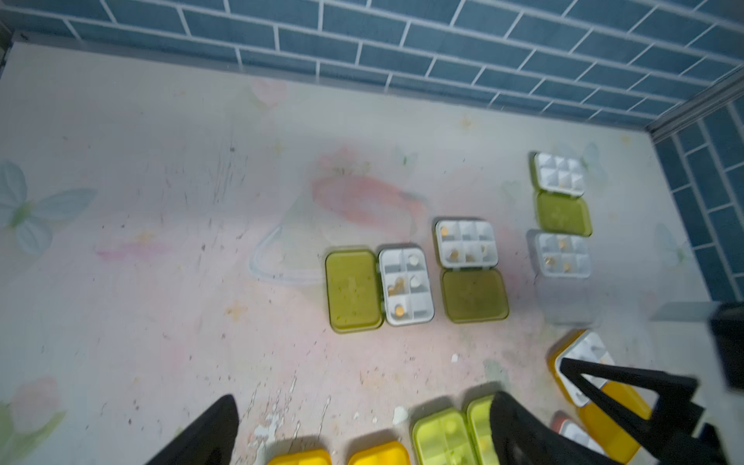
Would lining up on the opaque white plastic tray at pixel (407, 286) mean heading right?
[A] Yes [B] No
A
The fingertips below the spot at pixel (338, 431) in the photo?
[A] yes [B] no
B
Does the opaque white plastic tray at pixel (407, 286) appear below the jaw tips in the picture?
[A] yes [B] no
B
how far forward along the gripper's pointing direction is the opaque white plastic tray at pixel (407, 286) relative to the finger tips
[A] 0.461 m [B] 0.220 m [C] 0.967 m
B
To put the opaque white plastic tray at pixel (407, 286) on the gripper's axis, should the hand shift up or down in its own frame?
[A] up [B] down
B
